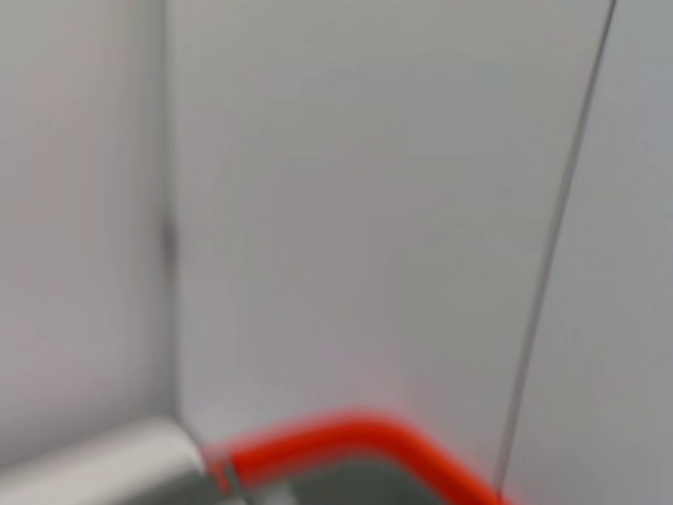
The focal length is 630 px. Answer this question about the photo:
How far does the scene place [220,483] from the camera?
0.394 m

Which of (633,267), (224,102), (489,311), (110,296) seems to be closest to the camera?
(633,267)

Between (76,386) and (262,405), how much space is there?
0.226 metres

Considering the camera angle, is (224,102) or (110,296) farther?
(110,296)

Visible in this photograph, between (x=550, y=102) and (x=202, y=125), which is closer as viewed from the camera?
(x=550, y=102)

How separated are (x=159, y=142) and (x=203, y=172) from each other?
0.072m

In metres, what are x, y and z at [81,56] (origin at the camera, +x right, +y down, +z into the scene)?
(-0.226, -0.172, 0.555)

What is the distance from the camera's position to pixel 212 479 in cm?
39.1

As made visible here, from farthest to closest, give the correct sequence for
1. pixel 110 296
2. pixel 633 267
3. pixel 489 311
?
1. pixel 110 296
2. pixel 489 311
3. pixel 633 267

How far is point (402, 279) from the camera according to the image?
1.441ft

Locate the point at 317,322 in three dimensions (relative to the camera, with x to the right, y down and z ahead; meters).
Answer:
(-0.022, 0.056, 0.525)

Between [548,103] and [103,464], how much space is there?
1.778 ft

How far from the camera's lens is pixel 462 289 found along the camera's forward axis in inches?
15.70

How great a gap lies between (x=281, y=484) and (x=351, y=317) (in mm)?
132

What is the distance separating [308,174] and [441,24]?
173mm

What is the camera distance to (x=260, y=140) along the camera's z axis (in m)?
0.526

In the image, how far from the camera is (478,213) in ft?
1.232

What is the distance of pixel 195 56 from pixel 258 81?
0.081 meters

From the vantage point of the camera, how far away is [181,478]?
37.9cm

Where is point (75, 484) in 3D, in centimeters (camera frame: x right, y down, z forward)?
(-25.4, 21.7, 60.9)

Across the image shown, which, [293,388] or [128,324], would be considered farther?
[128,324]

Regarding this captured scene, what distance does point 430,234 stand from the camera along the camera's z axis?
1.341 feet

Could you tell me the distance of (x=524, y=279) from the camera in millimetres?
361
